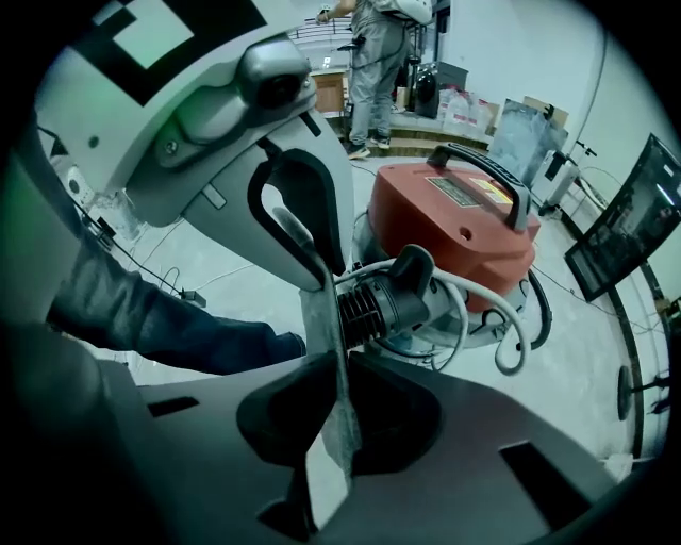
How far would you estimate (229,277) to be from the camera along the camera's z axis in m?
0.69

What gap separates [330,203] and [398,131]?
78.14 inches

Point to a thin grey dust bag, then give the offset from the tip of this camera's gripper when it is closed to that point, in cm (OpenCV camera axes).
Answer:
[318, 310], offset (-1.2, -2.4, 1.6)

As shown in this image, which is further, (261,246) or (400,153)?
(400,153)

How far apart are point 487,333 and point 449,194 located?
0.17m

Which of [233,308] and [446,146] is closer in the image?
[446,146]

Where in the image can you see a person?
(378, 53)

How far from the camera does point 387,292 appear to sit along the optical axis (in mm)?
128

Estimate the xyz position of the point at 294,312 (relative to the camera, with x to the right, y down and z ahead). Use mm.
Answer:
(-183, 144, 570)

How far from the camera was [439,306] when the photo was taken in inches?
5.06

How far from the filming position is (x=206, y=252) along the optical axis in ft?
2.65

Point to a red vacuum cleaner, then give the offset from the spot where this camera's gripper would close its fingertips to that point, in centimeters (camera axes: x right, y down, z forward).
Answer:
(457,230), offset (9.5, -8.7, 0.1)

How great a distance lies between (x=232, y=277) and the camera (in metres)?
0.68

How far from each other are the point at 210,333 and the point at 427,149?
194.1 cm

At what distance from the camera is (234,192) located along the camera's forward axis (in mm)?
83

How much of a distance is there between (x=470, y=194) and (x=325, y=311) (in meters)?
0.20

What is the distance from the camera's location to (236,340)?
10.26 inches

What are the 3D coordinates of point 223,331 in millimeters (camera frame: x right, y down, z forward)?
(-216, 105, 241)

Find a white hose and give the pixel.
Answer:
(524, 339)

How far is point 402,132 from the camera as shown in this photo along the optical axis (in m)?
1.33

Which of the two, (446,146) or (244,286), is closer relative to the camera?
(446,146)
